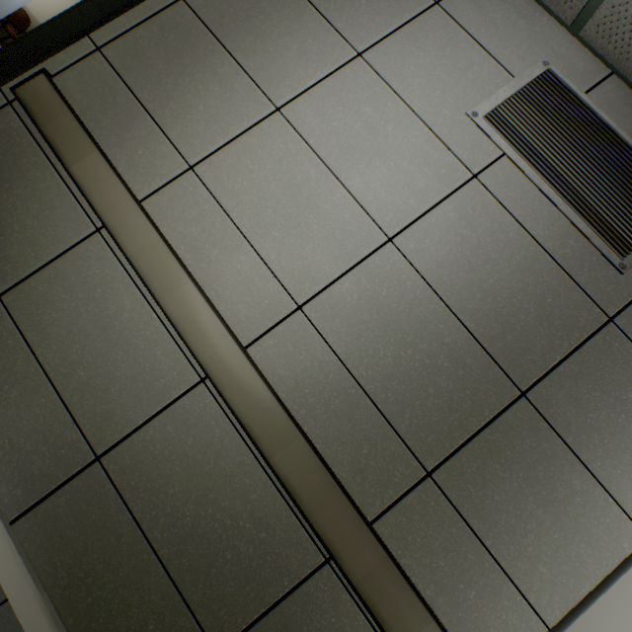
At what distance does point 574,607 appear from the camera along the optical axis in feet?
3.66

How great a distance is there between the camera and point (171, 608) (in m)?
1.13

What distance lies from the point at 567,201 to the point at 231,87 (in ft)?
5.27

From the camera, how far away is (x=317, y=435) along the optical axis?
123 cm

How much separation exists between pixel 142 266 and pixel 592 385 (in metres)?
1.87

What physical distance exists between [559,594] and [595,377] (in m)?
0.80

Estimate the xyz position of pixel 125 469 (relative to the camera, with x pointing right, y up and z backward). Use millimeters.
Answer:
(-732, -591, -1217)

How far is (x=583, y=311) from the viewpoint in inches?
51.1

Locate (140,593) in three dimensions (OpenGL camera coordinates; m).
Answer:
(-0.63, -1.01, -1.14)

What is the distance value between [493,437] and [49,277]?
1932 millimetres

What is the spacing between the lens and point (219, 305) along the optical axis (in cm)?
132

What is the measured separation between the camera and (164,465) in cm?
122

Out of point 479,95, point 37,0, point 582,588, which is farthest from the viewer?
point 37,0

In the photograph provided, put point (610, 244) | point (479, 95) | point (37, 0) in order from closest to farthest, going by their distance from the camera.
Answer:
1. point (610, 244)
2. point (479, 95)
3. point (37, 0)

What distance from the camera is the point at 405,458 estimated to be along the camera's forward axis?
1.21 metres

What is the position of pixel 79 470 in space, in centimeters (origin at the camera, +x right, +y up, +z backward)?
(-91, -60, -122)

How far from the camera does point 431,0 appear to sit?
157cm

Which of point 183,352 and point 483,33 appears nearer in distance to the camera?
point 183,352

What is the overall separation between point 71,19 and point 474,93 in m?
1.98

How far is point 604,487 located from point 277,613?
1.29 metres

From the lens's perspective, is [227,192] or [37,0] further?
[37,0]

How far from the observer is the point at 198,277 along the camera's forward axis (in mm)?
1342
